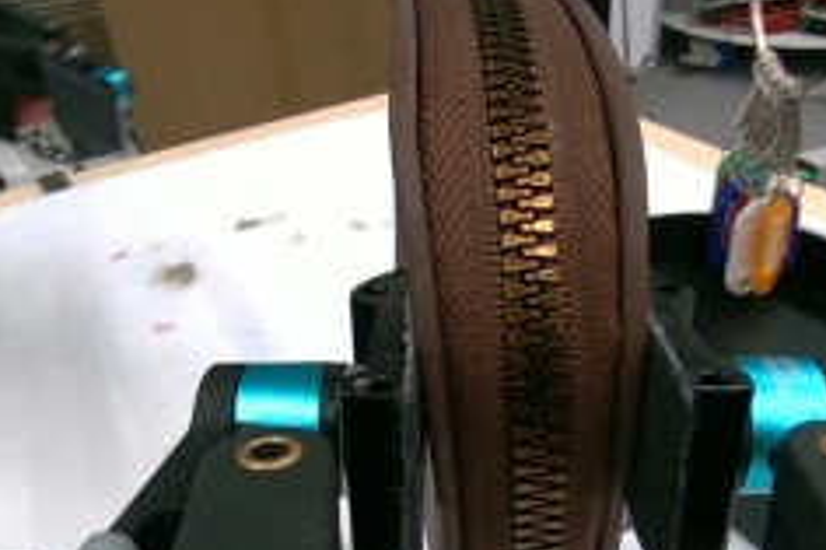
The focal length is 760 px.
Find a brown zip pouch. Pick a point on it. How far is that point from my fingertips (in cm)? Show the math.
Where the fingertips would meet: pixel (514, 418), depth ≈ 11.2 cm
Brown zip pouch: pixel (519, 159), depth ≈ 8.4 cm
Forward = object depth - fingertip depth = 8.4 - 11.2 = -2.8 cm
Right of the fingertips ≈ -0.2 cm
Down from the fingertips ≈ -3.0 cm
Distance = √(forward² + right² + down²) = √((-2.8)² + (-0.2)² + (-3.0)²) = 4.1 cm
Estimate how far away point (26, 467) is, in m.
0.319
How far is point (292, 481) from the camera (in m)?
0.068
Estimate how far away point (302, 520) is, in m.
0.063
